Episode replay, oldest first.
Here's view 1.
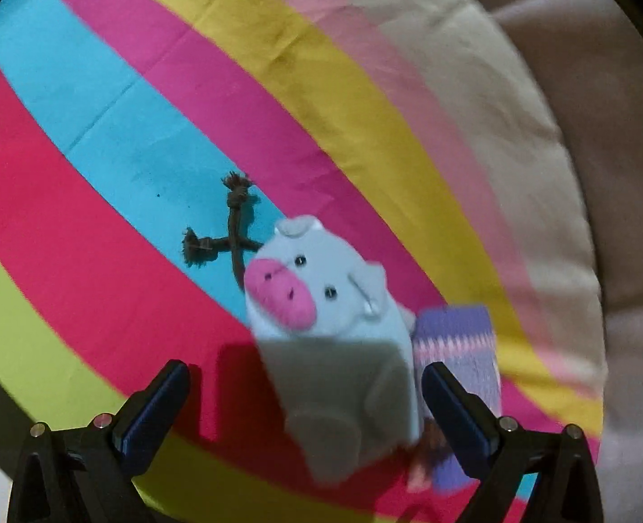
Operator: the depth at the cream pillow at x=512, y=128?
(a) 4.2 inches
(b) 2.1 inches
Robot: (a) 4.2 inches
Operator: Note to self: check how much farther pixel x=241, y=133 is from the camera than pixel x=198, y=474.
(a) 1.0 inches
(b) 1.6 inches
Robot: (b) 1.6 inches
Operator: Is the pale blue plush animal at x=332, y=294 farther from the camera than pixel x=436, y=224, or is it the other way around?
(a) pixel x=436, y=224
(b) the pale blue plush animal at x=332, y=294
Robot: (a) pixel x=436, y=224
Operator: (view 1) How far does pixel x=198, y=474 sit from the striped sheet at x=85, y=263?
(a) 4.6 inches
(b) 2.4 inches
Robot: (a) 4.6 inches
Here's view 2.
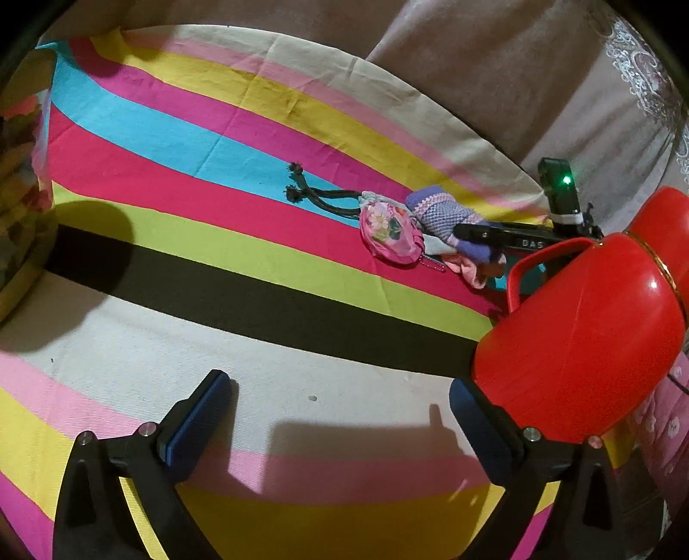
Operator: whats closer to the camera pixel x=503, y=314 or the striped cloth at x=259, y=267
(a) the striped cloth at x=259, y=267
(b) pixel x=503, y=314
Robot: (a) the striped cloth at x=259, y=267
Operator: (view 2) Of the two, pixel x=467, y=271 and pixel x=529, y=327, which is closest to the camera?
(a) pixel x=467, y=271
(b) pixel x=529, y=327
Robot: (b) pixel x=529, y=327
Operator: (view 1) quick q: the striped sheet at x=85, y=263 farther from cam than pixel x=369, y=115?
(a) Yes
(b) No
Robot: (b) No
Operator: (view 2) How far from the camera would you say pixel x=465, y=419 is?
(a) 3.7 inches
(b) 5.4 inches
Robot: (a) 3.7 inches
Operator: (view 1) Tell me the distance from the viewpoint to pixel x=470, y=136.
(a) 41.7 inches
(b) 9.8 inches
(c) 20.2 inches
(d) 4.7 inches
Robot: (d) 4.7 inches
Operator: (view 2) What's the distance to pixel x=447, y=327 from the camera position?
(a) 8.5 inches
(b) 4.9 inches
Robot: (a) 8.5 inches
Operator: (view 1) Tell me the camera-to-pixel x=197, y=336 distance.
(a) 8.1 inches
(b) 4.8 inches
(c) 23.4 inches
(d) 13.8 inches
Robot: (b) 4.8 inches
